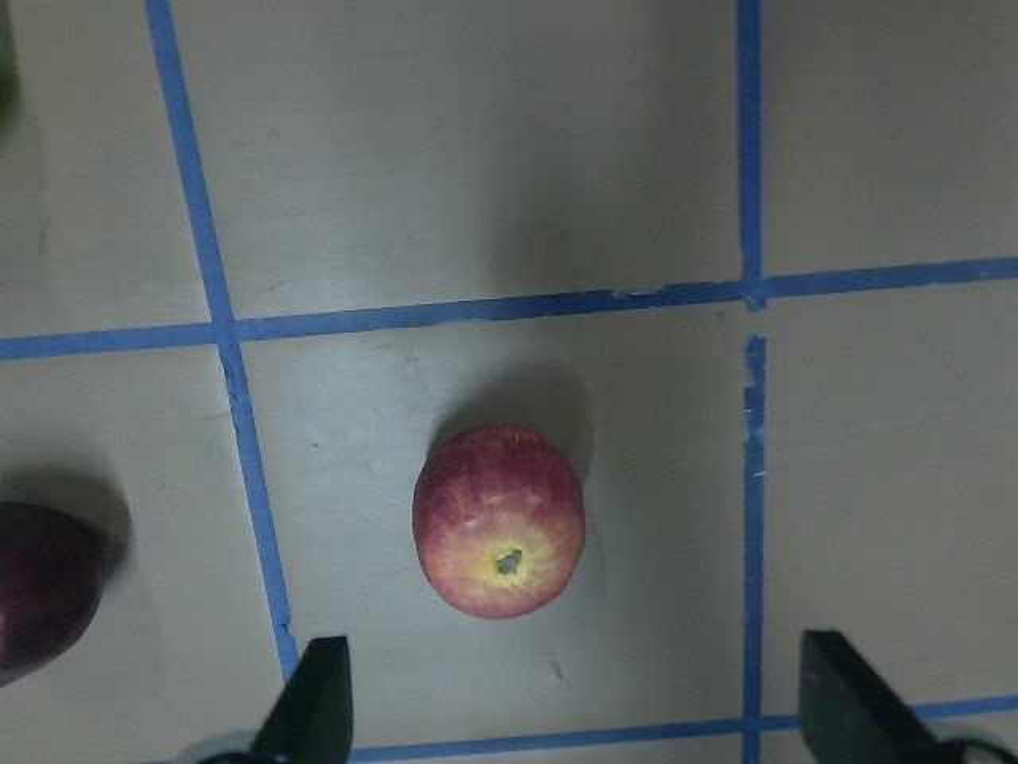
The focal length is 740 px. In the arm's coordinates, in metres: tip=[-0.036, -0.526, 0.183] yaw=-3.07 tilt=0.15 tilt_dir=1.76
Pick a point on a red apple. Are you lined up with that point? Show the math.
Red apple: pixel (500, 532)
Spot straight below the gripper: (534, 403)
Gap right in the image ≈ -0.016 m
Gap up in the image ≈ -0.033 m
Image right, in the arm's axes = (cos(yaw), sin(yaw)) = (cos(-3.07), sin(-3.07)) = (-0.997, -0.072)
Image up, in the arm's axes = (-sin(yaw), cos(yaw)) = (0.072, -0.997)
Move = gap right × image right + gap up × image up = -0.016 × (-0.997, -0.072) + (-0.033) × (0.072, -0.997) = (0.014, 0.034) m
New position = tip + move = (-0.036, -0.526) + (0.014, 0.034) = (-0.022, -0.492) m
Length of the move = √(0.014² + 0.034²) = 0.037 m
Lined up (within 0.02 m)? 0.037 ≥ 0.02, so no
